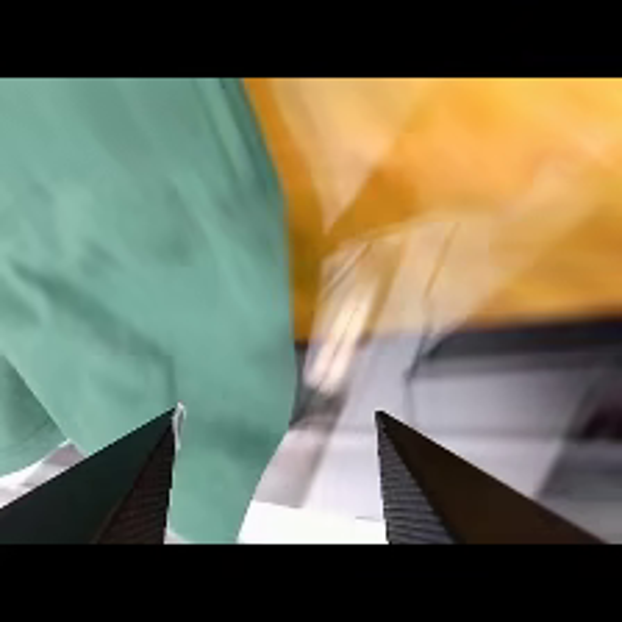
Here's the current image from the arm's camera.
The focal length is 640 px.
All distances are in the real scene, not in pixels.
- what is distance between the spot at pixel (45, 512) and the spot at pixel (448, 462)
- 9.5 cm
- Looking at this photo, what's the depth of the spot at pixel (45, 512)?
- 13.0 cm
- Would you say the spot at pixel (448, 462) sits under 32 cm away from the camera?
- Yes
